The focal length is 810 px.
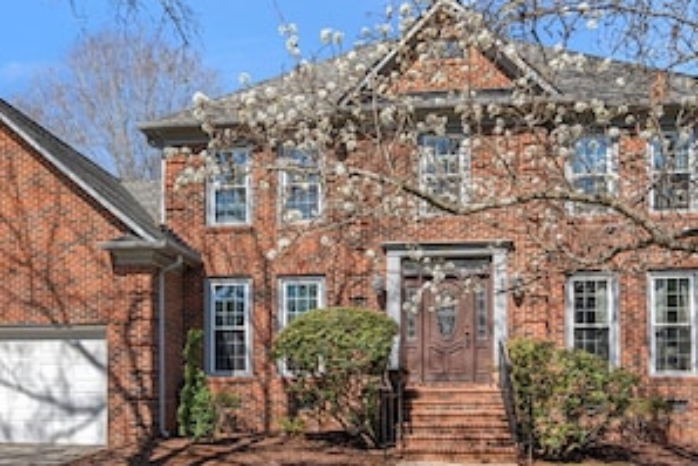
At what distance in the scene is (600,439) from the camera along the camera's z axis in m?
12.8

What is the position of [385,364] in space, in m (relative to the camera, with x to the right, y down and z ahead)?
(0.54, 2.04, 12.41)

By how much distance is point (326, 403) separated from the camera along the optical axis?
1246cm

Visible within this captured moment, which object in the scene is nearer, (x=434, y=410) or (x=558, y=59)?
(x=558, y=59)

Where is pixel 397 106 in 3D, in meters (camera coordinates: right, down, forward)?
(0.45, -1.20, 7.93)

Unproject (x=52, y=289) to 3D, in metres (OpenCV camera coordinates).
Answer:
(-4.90, 0.94, 13.00)

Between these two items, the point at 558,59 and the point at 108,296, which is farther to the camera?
the point at 108,296

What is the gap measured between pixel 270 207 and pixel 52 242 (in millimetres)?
3864

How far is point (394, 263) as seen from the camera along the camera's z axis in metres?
14.4

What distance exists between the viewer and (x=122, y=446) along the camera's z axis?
1246 cm

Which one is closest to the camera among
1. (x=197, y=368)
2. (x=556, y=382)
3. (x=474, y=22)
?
(x=474, y=22)

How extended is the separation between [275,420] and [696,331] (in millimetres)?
7447

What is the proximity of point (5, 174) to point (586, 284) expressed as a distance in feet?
33.3

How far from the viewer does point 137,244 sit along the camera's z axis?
12.5m

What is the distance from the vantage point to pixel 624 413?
11.9 metres

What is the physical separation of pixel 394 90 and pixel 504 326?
6510mm

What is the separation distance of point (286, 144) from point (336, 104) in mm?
990

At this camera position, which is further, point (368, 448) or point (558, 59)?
point (368, 448)

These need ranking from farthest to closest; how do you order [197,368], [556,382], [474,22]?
[197,368] > [556,382] > [474,22]

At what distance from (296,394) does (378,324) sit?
1909mm

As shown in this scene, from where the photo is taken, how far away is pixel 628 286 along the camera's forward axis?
1417cm

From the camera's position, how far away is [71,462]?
11.1 meters

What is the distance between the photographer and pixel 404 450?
11.7 metres
